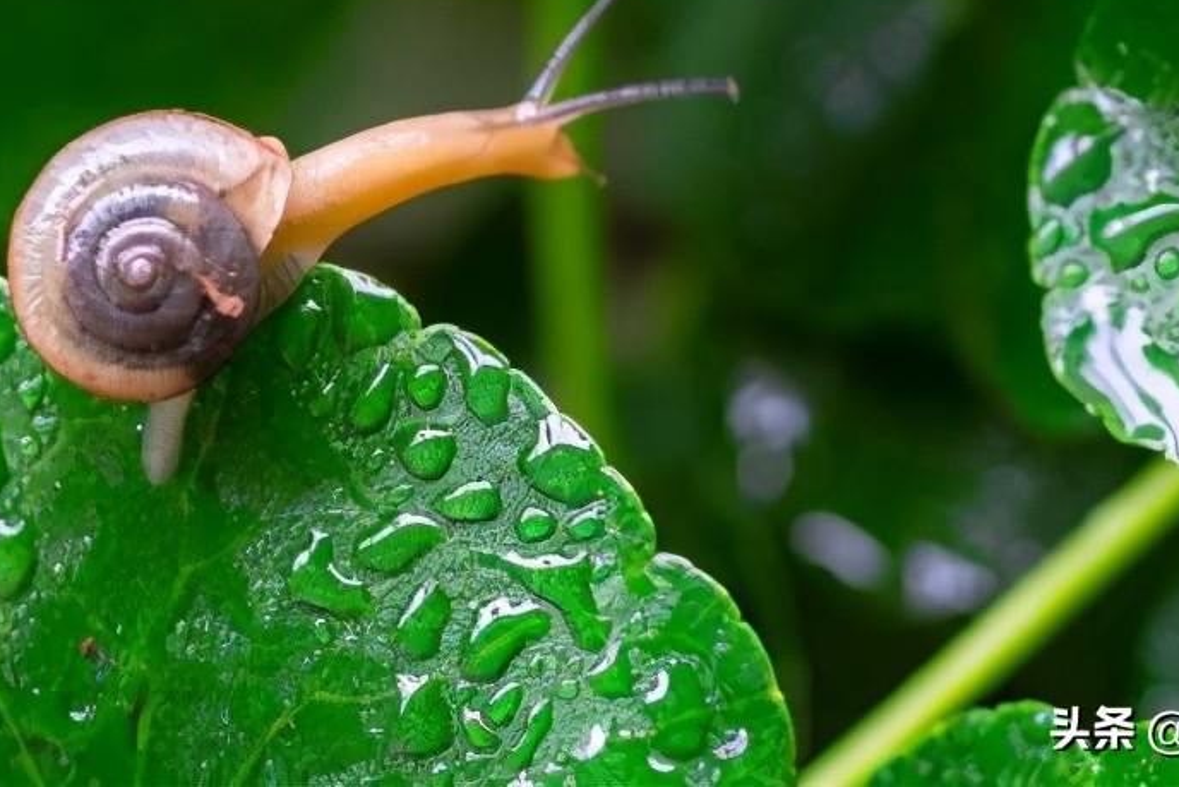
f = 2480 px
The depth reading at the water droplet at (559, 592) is 4 inches.
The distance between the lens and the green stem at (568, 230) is 6 inches.
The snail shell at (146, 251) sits 4 inches from the camera.
